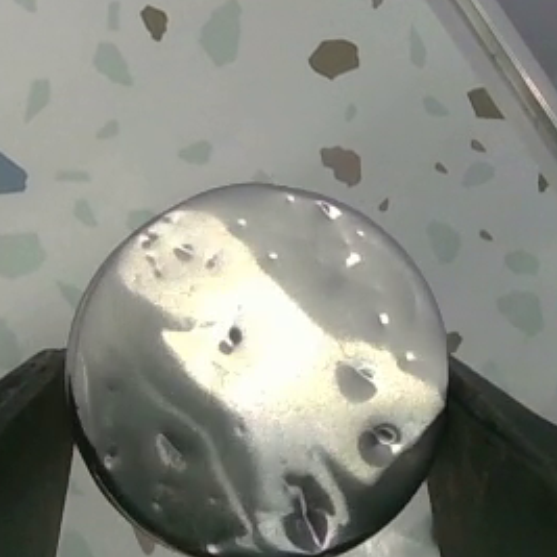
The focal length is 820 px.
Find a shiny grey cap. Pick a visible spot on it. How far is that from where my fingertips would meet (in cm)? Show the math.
Where the fingertips would meet: pixel (246, 372), depth ≈ 14.9 cm
Shiny grey cap: pixel (259, 349), depth ≈ 12.3 cm
Ahead = object depth - fingertip depth = 12.3 - 14.9 = -2.6 cm
Right of the fingertips ≈ 0.2 cm
Down from the fingertips ≈ -0.6 cm
Total distance = √(ahead² + right² + down²) = √((-2.6)² + 0.2² + (-0.6)²) = 2.7 cm
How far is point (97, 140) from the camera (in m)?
0.272
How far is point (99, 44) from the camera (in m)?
0.277
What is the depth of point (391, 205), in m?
0.293
